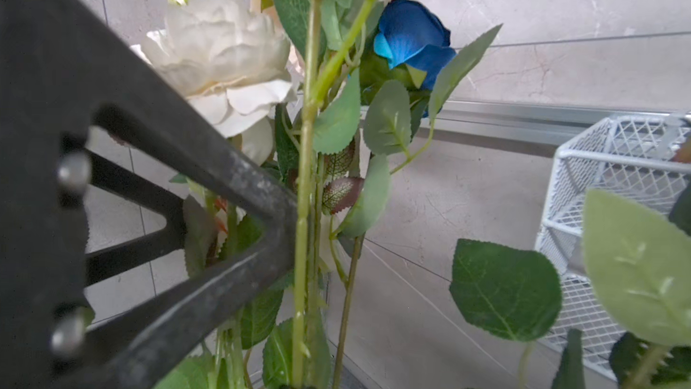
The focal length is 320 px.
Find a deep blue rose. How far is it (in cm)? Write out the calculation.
Pixel: (413, 44)
Edges: (394, 67), (433, 14)
Size in pixels = √((433 − 394)² + (67 − 14)²) = 66 px
Actual size ≈ 3.6 cm
Depth = focal length × actual size / size in pixels = 320 × 3.6 / 66 = 17.5 cm
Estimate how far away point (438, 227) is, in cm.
40.3
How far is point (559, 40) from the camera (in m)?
0.273
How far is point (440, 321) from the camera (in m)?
0.428
